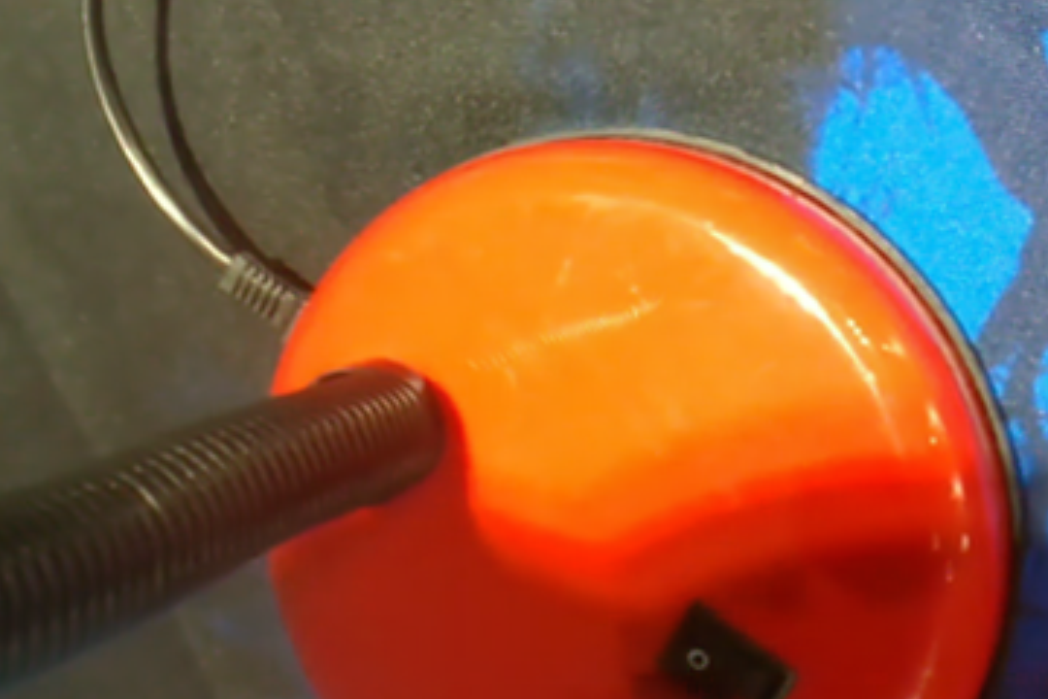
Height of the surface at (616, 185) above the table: 2.0 centimetres
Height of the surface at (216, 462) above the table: 8.4 centimetres
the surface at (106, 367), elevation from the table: 0.0 centimetres
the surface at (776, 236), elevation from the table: 1.9 centimetres
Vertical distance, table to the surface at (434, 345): 2.4 centimetres
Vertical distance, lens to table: 22.6 centimetres
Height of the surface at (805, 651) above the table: 2.3 centimetres
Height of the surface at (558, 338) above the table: 2.3 centimetres
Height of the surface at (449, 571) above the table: 2.5 centimetres
